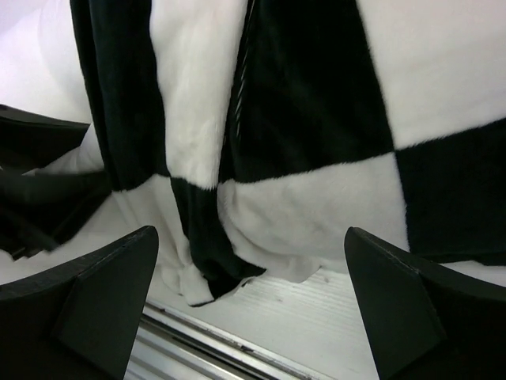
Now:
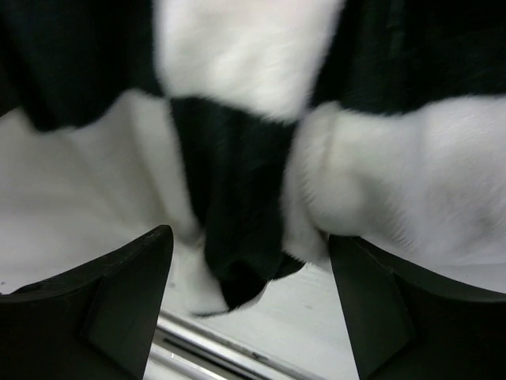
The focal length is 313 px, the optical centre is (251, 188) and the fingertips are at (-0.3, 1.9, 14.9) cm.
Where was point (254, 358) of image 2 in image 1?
[242, 350]
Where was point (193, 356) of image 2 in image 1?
[195, 351]
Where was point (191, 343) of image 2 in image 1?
[194, 340]
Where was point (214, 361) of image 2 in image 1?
[212, 354]
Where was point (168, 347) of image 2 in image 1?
[176, 343]
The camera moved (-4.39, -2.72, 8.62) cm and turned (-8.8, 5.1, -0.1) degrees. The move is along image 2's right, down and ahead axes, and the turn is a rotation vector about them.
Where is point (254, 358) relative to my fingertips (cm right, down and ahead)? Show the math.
In image 1: (242, 350)
Lens distortion: small
With the camera's turn undone = (242, 350) rotated by (8.8, -5.1, 0.1) degrees = (215, 294)
Disparity in y = 294 - 358 = -64 px
Pixels from centre = 294 - 188 = 106 px
Depth = (focal length · move down - pixels from centre · move ahead) / disparity = (313 · (-2.72) - 106 · 8.62) / (-64) = (-851.36 - 913.72) / (-64) = -1765.08 / (-64) = 27.6 cm
Right of the camera = (x - centre x) · depth / focal length = (254 - 251) · 27.6 / 313 = 0.3 cm
Down from the camera = (y - centre y) · depth / focal length = (358 - 188) · 27.6 / 313 = 15.0 cm
From the fingertips = (right, down, depth) - fingertips = (0.3, 15.0, 27.6) - (-0.3, 1.9, 14.9) = (0.6, 13.1, 12.7) cm
If I closed now, would that point be between the fingertips? no
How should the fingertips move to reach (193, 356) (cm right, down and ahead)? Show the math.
In image 1: (195, 351)
Lens distortion: small
With the camera's turn undone = (195, 351) rotated by (8.8, -5.1, 0.1) degrees = (170, 296)
Disparity in y = 296 - 356 = -60 px
Pixels from centre = 296 - 188 = 108 px
Depth = (focal length · move down - pixels from centre · move ahead) / disparity = (313 · (-2.72) - 108 · 8.62) / (-60) = (-851.36 - 930.96) / (-60) = -1782.32 / (-60) = 29.7 cm
Right of the camera ≈ -5.6 cm
Down from the camera ≈ 16.1 cm
From the fingertips = (right, down, depth) - fingertips = (-5.6, 16.1, 29.7) - (-0.3, 1.9, 14.9) = (-5.3, 14.2, 14.8) cm
If I closed now, would that point be between the fingertips? no
